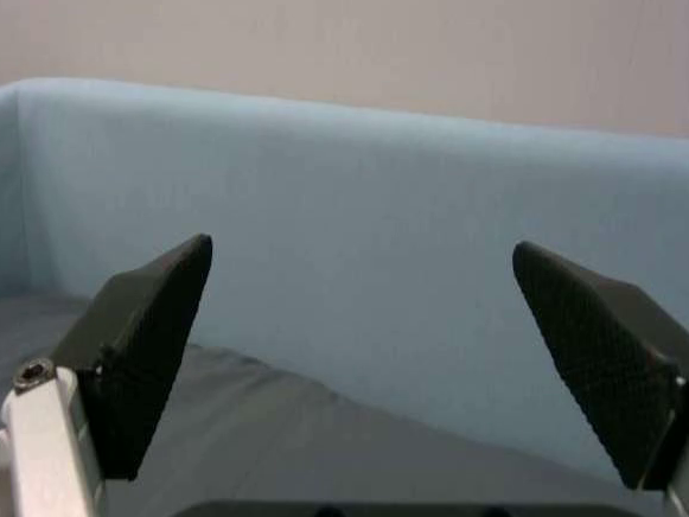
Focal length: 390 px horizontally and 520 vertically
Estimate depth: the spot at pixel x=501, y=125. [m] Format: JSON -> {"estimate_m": 0.591}
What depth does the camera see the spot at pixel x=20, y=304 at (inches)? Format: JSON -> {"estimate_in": 31.5}
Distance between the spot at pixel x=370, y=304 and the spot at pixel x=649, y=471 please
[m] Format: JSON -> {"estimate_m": 0.578}
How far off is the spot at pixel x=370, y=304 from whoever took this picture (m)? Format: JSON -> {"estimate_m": 0.662}
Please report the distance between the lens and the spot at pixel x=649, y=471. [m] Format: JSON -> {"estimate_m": 0.085}
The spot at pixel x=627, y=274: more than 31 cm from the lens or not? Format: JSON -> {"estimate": true}
